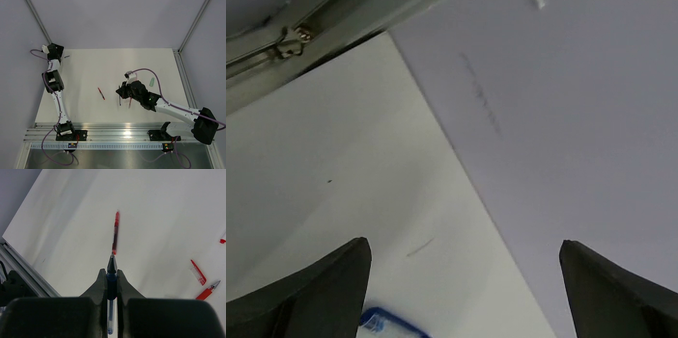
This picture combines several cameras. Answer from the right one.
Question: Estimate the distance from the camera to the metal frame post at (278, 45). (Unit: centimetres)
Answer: 16.8

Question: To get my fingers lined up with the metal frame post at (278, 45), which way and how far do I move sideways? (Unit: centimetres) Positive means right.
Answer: -8.6

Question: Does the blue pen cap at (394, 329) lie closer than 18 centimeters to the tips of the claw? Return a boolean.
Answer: true

